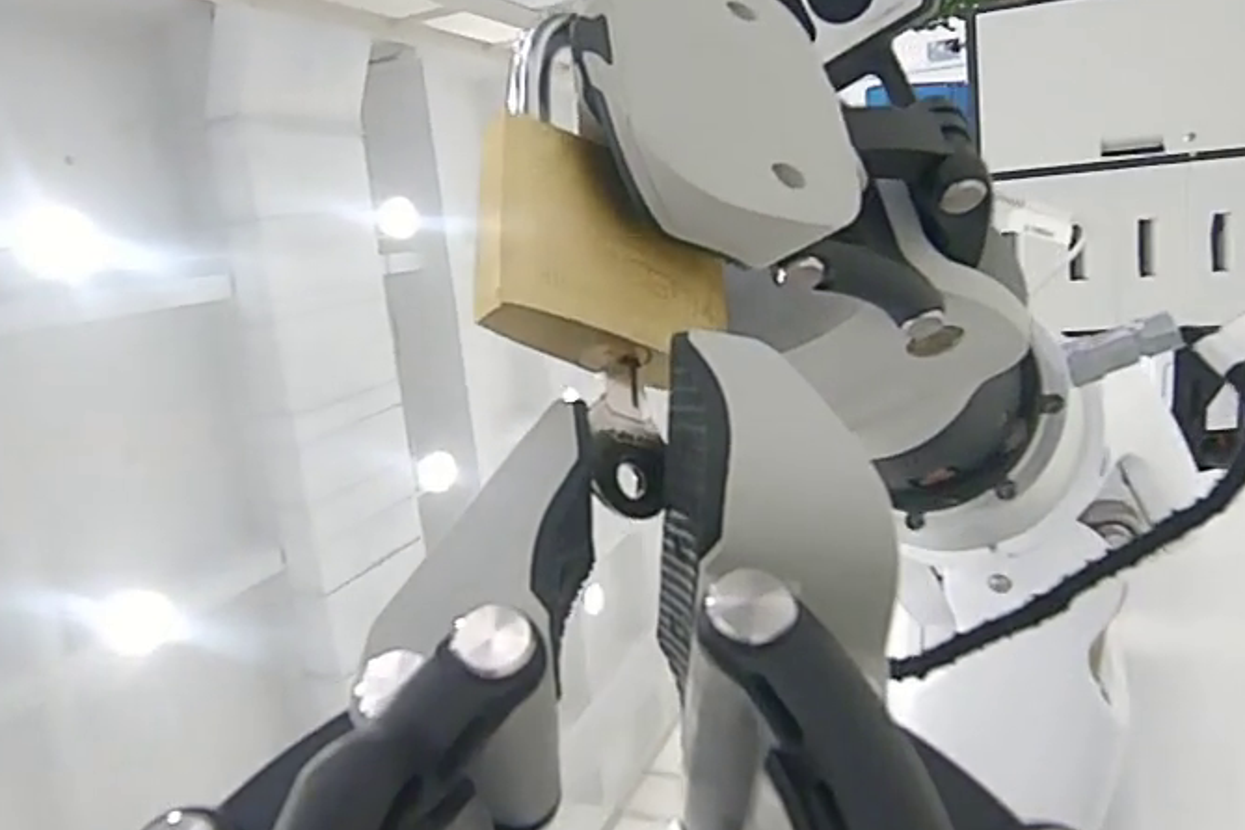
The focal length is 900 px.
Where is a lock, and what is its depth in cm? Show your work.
Pixel: (592, 244)
Opposite edges: (479, 214), (726, 306)
Apparent span = √((726 - 479)² + (306 - 214)²) = 264 px
True span ≈ 4.7 cm
Distance from the camera = focal length × true span / apparent span = 900 × 4.7 / 264 = 16.0 cm
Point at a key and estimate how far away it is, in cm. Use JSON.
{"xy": [622, 462], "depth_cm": 14.8}
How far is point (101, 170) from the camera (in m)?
3.53
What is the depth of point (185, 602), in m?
3.80
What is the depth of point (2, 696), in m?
3.14
